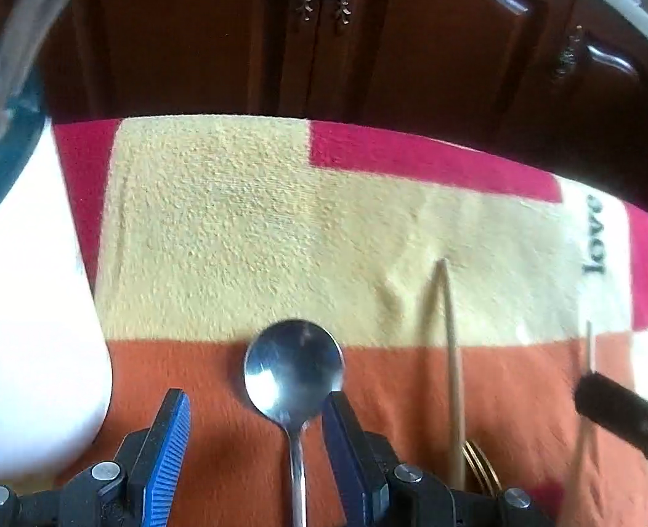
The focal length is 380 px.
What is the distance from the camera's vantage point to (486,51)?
19.91 inches

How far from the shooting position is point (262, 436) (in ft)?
0.445

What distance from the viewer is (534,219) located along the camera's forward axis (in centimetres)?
20.0

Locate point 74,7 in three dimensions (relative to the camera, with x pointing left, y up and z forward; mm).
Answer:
(324, 390, 366)

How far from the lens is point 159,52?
0.464 m

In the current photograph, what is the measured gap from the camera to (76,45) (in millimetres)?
415

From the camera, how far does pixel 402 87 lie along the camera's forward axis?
0.559m

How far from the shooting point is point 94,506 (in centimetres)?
5.3

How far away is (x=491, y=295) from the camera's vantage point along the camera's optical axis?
192 mm

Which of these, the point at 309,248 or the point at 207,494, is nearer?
the point at 207,494

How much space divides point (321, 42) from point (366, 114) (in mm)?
146

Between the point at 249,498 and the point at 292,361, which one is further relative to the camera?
the point at 292,361

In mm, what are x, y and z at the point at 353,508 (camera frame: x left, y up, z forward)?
(-9, -57, 77)

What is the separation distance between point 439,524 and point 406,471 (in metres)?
0.018

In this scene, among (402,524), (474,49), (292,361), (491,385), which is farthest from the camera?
(474,49)

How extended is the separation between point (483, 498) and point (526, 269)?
0.156m

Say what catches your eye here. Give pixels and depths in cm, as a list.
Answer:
- loose chopstick (454, 371): 16.5 cm
- patchwork towel (235, 217): 16.7 cm
- steel spoon (295, 377): 14.6 cm

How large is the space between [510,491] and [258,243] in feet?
0.453
